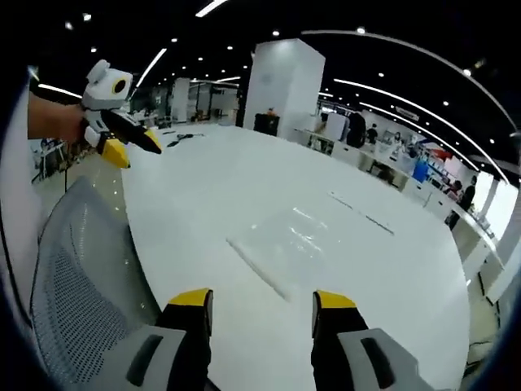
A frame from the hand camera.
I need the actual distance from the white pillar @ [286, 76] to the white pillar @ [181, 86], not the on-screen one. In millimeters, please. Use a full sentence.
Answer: The segment joining the white pillar @ [286, 76] and the white pillar @ [181, 86] has a length of 4361 mm.
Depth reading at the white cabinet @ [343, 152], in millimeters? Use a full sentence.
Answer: The estimated depth of the white cabinet @ [343, 152] from the camera is 2365 mm.
